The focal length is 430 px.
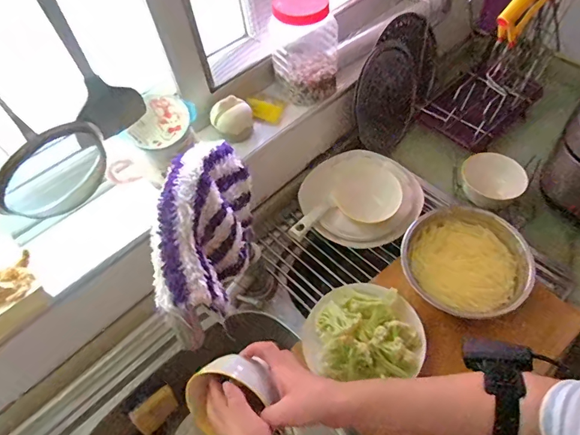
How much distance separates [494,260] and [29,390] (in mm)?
717

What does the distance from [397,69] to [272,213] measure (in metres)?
0.38

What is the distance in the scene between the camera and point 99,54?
62.9 centimetres

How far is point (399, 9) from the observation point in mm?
999

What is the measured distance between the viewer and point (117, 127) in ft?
1.77

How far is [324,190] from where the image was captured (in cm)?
75.9

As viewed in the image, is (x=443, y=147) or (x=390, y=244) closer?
(x=390, y=244)

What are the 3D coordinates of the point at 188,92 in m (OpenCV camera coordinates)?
(-0.153, -0.190, 0.665)

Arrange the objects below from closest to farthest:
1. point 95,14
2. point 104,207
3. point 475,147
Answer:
point 95,14 < point 104,207 < point 475,147

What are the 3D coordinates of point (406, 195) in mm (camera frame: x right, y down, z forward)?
(204, -39, 736)

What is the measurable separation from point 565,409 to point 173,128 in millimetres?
568

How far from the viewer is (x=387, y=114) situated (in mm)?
873

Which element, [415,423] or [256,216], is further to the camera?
[256,216]

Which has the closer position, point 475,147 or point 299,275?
point 299,275

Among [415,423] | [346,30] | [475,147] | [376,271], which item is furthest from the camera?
[346,30]

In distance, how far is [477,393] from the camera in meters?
0.40

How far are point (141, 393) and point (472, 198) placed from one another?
0.65 metres

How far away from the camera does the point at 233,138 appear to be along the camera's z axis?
701 mm

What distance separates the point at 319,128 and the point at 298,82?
0.13 m

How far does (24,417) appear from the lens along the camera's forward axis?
646 mm

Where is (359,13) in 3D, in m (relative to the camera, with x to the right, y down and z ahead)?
(0.178, -0.515, 1.072)

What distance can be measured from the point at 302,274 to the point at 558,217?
0.47 meters

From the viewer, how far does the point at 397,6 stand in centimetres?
99.3
